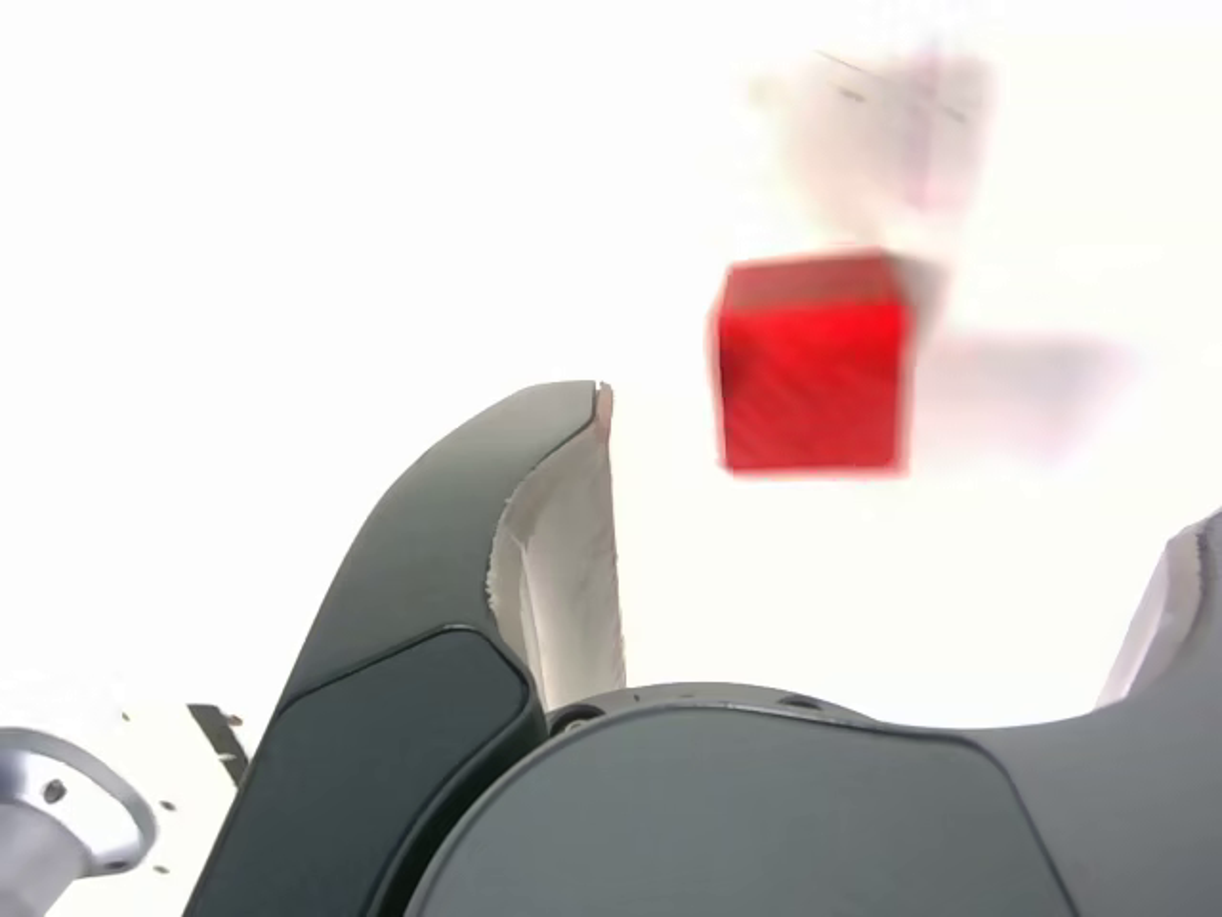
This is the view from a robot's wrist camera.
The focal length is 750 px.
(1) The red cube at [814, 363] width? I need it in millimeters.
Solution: ~39mm.
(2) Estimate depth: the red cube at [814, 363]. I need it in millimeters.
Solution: ~161mm.
